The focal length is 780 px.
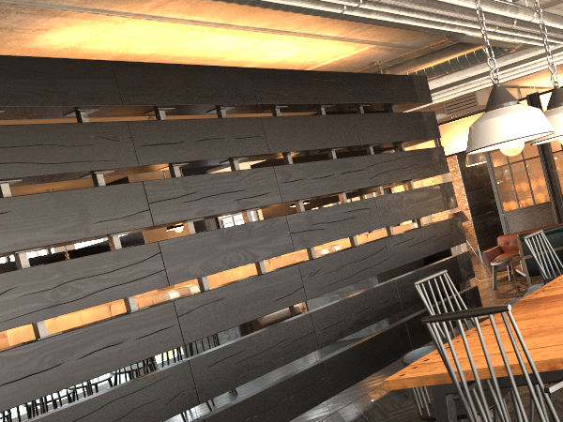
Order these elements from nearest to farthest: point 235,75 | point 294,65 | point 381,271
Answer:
1. point 235,75
2. point 381,271
3. point 294,65

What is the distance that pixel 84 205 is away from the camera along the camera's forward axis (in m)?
4.91

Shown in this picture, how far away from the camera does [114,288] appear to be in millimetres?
4933

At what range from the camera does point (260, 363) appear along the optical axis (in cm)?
563

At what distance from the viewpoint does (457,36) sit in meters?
6.68

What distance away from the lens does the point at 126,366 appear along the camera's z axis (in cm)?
487

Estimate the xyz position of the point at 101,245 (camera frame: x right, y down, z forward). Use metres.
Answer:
(-2.31, 0.46, 11.46)

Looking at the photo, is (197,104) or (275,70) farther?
(275,70)

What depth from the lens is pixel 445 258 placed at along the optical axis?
25.8 ft

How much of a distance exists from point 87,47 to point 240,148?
4.33 feet

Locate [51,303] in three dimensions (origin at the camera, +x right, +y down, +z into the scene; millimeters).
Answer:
(-1182, 498, 4631)

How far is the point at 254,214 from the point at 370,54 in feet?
31.5

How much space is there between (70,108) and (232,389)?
2026mm

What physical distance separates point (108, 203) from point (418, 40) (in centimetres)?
427

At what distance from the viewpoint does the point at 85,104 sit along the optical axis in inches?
199

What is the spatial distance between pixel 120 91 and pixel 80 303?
4.48ft

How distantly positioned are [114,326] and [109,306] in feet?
3.87

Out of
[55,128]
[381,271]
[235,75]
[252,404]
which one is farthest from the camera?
[381,271]

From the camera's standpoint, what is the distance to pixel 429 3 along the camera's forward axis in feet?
17.2

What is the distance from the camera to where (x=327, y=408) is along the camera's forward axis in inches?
241

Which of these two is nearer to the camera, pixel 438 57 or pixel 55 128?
pixel 55 128

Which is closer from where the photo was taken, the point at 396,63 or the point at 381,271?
the point at 381,271

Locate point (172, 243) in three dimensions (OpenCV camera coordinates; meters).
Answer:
(-0.66, 0.21, 5.31)
